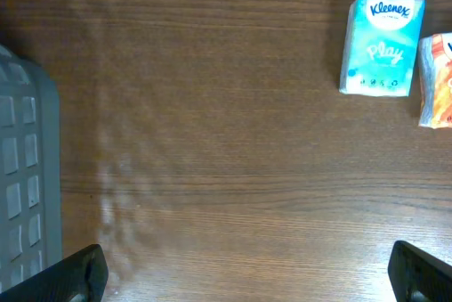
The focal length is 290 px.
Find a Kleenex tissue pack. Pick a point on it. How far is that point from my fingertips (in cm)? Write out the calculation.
Where the fingertips would meet: at (247, 259), depth ≈ 9.5 cm
Kleenex tissue pack: at (384, 18), depth ≈ 22.6 cm
Forward = object depth - fingertip depth = 22.6 - 9.5 = 13.1 cm
Right of the fingertips ≈ 10.7 cm
Down from the fingertips ≈ -14.3 cm
Total distance = √(forward² + right² + down²) = √(13.1² + 10.7² + (-14.3)²) = 22.1 cm
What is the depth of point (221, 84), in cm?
27.3
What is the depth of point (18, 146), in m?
0.24
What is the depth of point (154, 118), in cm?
28.5
